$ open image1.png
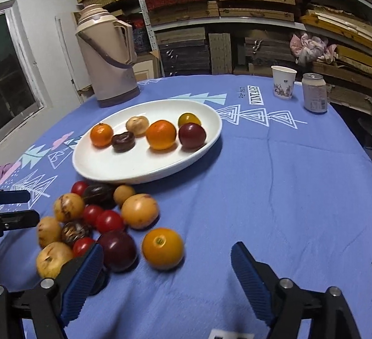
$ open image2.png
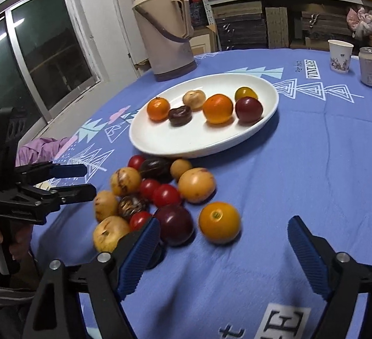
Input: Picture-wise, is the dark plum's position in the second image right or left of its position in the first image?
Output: Right.
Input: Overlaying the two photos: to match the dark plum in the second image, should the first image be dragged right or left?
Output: Right.
